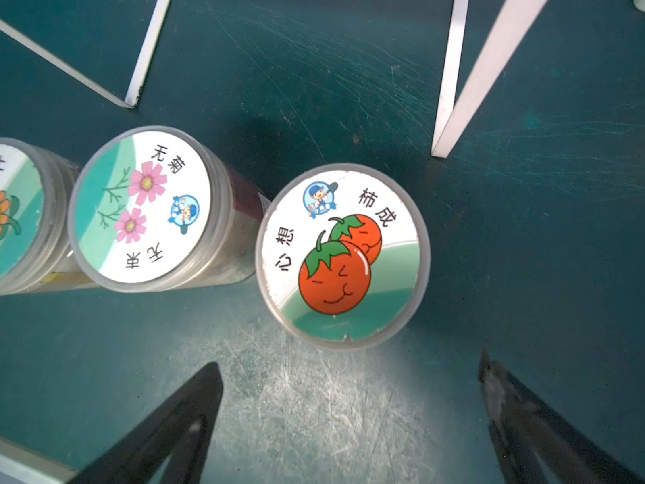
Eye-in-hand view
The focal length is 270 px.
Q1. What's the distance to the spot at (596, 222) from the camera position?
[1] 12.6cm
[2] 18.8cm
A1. [2]

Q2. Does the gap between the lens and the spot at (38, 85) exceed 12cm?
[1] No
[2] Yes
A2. [2]

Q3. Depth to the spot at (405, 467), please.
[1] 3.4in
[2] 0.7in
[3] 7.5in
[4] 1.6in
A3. [3]

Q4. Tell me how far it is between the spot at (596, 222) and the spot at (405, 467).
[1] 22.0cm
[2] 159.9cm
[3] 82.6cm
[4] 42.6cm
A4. [1]

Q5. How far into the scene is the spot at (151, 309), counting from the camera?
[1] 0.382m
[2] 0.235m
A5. [2]

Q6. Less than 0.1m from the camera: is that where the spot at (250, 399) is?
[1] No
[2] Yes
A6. [1]

